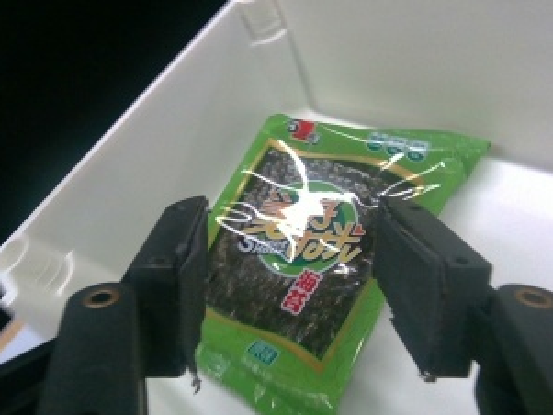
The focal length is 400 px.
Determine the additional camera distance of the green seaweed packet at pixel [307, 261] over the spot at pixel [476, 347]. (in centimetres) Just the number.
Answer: 10.5
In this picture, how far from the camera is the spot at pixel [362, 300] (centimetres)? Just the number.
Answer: 15.7
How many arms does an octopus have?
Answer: An octopus has eight arms.
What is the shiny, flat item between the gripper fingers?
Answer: It is a packaged snack that looks like seaweed.
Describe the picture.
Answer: Two black gripper fingers are positioned around a shiny green snack packet lying in a white plastic bin.
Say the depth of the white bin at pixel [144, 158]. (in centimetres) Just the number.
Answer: 19.8
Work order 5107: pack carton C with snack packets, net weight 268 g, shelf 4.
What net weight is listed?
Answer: 268 g
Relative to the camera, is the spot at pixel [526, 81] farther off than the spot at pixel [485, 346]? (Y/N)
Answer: Y
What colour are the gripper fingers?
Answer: Black
